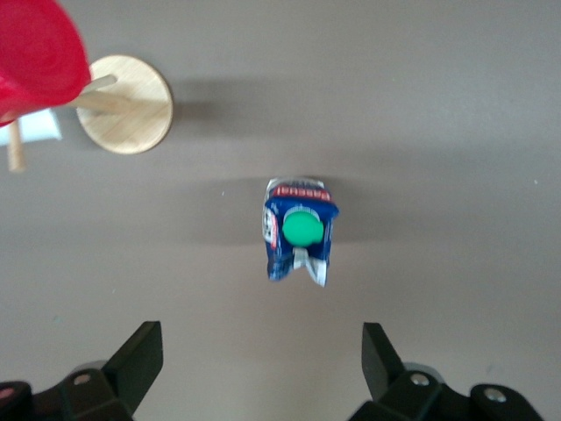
**Question:** the depth at the green cap?
**Answer:** 0.299 meters

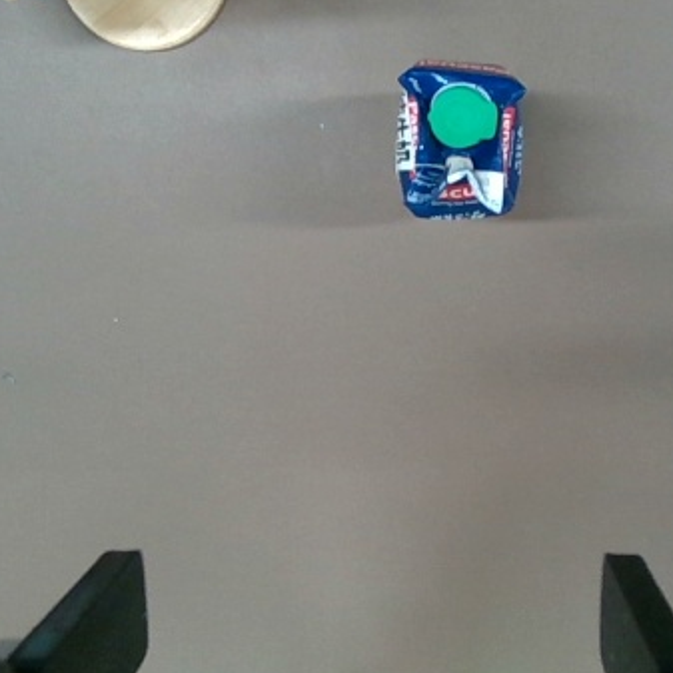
**Question:** the depth at the green cap?
**Answer:** 0.399 meters

